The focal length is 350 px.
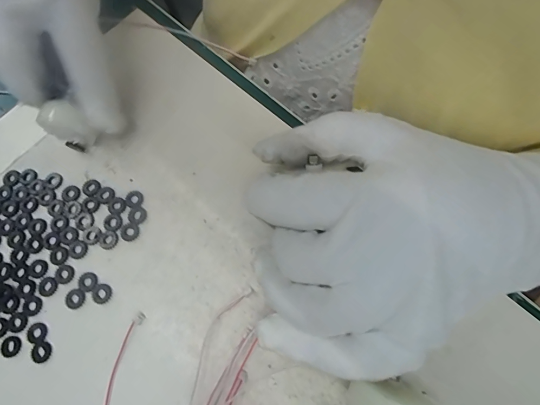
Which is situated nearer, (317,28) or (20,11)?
(20,11)

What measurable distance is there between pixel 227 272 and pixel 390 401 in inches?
3.65

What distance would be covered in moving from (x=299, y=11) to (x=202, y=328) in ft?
0.579

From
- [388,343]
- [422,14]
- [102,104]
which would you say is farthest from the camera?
[102,104]

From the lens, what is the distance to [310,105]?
244 millimetres

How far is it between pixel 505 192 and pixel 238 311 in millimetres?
131

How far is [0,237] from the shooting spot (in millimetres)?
192

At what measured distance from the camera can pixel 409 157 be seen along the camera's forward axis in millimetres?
148

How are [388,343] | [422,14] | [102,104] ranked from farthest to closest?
1. [102,104]
2. [422,14]
3. [388,343]

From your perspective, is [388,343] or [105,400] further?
[105,400]

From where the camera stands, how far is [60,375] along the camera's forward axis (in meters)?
0.170

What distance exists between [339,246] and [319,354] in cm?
5.0

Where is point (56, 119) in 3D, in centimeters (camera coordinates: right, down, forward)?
(-11.7, -4.6, 18.3)

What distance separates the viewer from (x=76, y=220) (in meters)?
0.195

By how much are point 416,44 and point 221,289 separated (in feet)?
0.511

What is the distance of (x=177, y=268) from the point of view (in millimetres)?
189

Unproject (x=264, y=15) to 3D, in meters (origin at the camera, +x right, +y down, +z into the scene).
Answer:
(-0.004, -0.108, 0.204)

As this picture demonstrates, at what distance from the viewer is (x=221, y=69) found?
0.757 ft

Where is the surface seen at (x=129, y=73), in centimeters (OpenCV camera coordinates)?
(-9.6, -8.7, 23.0)

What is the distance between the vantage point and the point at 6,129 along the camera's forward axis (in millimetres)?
216

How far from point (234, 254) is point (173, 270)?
3.5 cm

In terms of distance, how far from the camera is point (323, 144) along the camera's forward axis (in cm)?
15.9

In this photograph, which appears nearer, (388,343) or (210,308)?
(388,343)
